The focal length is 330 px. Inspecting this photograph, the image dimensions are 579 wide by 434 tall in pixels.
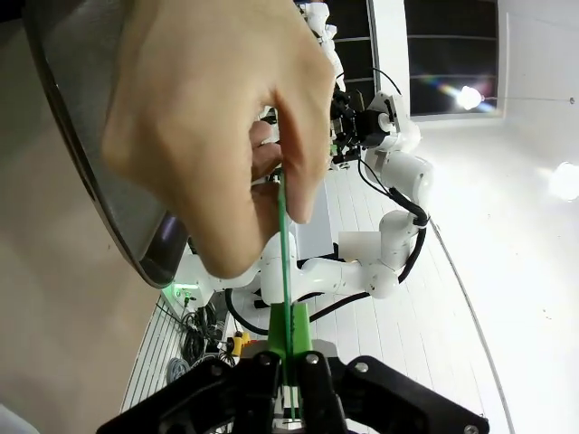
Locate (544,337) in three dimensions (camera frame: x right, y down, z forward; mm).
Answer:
(2165, 996, 2046)

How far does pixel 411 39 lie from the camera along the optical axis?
4.83 meters

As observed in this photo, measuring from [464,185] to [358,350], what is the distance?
2633 mm

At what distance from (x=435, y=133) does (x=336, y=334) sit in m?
3.97

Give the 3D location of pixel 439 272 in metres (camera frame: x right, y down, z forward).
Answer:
(1.444, 0.501, 2.915)

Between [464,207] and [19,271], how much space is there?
13.279 ft

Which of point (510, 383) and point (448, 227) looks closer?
point (510, 383)

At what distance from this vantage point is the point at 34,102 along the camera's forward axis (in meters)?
0.34

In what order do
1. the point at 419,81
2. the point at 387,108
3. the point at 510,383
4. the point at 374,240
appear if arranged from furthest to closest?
the point at 419,81
the point at 510,383
the point at 374,240
the point at 387,108

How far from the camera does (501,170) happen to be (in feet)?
12.72

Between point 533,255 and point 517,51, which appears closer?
point 533,255

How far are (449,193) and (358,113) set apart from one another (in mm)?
3680

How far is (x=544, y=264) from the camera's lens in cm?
258.6

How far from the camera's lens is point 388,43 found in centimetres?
495.5

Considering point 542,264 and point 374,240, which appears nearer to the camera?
point 374,240

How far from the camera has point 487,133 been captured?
4.67 m

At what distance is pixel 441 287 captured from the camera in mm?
2782

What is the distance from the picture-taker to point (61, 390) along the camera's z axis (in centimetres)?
32.9

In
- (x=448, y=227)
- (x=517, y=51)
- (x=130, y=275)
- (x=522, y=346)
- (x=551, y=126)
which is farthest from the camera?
(x=517, y=51)

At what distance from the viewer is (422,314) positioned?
8.637 feet

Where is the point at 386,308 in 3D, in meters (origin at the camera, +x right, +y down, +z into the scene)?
(0.872, 0.794, 2.792)

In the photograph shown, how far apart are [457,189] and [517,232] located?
1048 millimetres

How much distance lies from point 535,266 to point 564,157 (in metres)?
2.25
